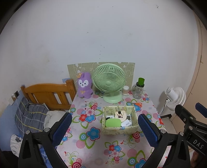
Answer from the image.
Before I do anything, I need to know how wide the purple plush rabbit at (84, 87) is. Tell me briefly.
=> Approximately 12.7 centimetres.
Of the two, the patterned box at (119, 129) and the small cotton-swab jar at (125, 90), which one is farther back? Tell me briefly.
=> The small cotton-swab jar is further.
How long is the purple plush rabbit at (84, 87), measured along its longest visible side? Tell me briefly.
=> It's about 22.5 centimetres long.
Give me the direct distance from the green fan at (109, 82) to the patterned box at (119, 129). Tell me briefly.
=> About 27.3 centimetres apart.
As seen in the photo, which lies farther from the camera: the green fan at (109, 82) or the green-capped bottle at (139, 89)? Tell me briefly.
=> The green-capped bottle, by depth.
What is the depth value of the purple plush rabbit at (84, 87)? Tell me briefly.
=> It's roughly 64.3 centimetres from the lens.
